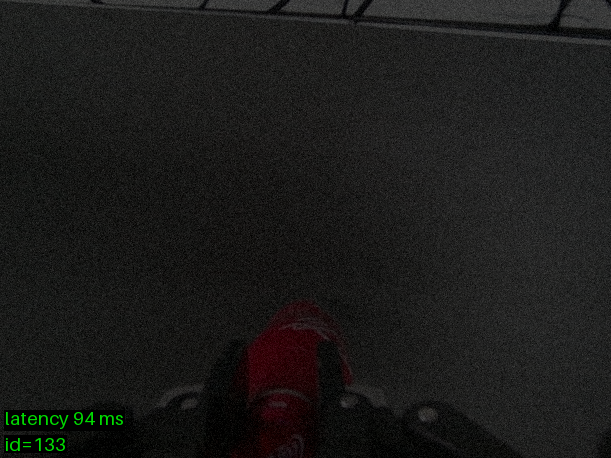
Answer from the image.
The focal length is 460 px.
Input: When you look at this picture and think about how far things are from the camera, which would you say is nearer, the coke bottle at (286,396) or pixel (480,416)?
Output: The coke bottle at (286,396) is closer.
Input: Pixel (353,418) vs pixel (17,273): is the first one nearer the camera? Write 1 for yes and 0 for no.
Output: 1
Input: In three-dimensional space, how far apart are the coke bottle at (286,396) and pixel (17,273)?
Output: Estimated: 27.4 centimeters.
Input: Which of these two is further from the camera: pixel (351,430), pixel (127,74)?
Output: It would be pixel (127,74).
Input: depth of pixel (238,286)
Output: Estimated at 33.2 centimeters.
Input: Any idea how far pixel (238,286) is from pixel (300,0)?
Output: My estimate is 22.1 centimeters.
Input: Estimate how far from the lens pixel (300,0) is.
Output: Around 34.0 centimeters.
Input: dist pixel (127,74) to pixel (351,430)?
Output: Roughly 31.4 centimeters.
